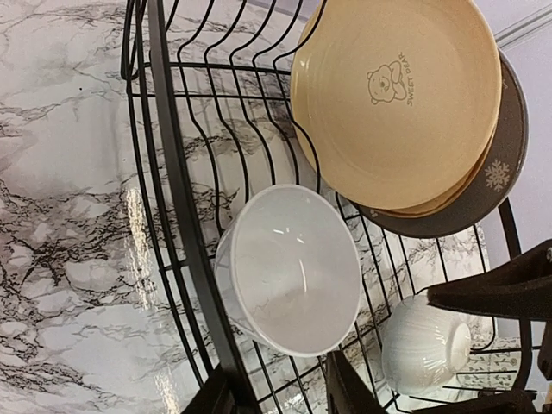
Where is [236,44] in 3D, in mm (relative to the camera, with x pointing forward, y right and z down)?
(297, -52, -196)

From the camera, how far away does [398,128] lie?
0.203m

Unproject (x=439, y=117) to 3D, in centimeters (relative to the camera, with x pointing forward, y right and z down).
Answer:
(17.4, 10.9, -6.6)

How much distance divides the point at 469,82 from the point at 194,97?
0.229m

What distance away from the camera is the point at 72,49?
0.628 feet

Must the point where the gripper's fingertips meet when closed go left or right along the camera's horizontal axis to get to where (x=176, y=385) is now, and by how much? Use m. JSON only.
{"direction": "left", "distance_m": 0.079}

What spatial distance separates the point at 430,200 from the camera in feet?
0.670

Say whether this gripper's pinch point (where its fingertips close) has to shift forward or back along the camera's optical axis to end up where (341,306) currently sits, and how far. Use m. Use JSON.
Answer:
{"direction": "forward", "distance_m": 0.108}

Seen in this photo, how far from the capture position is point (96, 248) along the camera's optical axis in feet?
0.585

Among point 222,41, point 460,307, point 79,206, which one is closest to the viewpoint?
point 460,307

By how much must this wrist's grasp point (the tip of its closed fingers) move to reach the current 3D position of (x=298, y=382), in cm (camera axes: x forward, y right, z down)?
(14.0, 1.5, 10.0)

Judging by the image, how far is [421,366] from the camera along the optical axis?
234 millimetres

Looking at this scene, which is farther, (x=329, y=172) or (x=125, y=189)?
(x=329, y=172)

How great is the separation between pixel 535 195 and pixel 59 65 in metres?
0.831

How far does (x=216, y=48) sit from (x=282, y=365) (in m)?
0.325

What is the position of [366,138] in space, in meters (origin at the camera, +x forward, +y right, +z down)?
(0.227, 0.071, -0.061)

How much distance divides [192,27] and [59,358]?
337mm

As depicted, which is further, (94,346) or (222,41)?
(222,41)

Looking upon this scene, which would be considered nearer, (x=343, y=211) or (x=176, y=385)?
(x=176, y=385)

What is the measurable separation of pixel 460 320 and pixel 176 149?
0.312 metres

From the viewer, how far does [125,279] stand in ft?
0.606

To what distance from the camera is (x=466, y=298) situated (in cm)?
8.7

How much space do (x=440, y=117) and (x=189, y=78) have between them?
0.224 meters

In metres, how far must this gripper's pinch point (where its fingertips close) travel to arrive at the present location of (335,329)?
0.102

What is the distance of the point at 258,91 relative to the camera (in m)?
0.295

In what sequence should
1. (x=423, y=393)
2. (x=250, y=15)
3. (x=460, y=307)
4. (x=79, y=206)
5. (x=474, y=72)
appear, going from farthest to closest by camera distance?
(x=250, y=15)
(x=423, y=393)
(x=79, y=206)
(x=474, y=72)
(x=460, y=307)

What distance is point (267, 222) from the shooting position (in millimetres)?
208
